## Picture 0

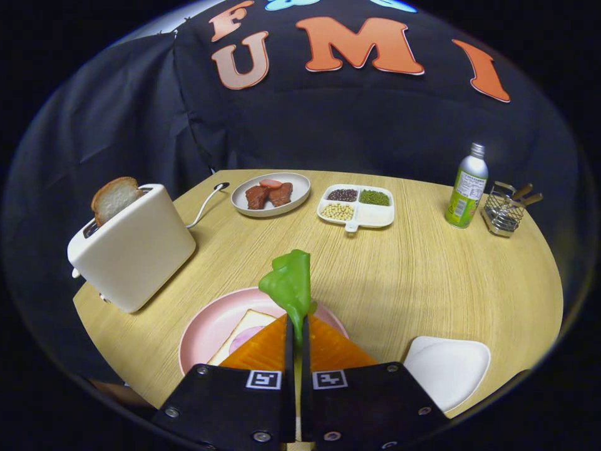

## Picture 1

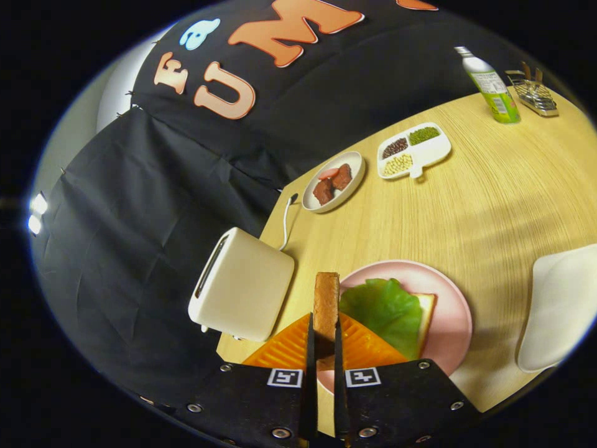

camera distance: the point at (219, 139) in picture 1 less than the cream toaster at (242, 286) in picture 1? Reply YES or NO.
NO.
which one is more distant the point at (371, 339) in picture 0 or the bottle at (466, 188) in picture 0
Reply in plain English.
Between the bottle at (466, 188) in picture 0 and the point at (371, 339) in picture 0, the one that lies farther from the camera is the bottle at (466, 188) in picture 0.
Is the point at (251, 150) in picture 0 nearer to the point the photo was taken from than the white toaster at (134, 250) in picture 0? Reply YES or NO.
NO.
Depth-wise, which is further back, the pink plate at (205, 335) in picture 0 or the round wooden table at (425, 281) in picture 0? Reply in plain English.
Between the round wooden table at (425, 281) in picture 0 and the pink plate at (205, 335) in picture 0, the one that lies farther from the camera is the round wooden table.
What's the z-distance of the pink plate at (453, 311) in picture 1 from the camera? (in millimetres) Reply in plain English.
The camera depth at the pink plate at (453, 311) in picture 1 is 128 mm.
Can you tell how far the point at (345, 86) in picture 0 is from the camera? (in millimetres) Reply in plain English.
Measured from the camera, the point at (345, 86) in picture 0 is 483 mm away.
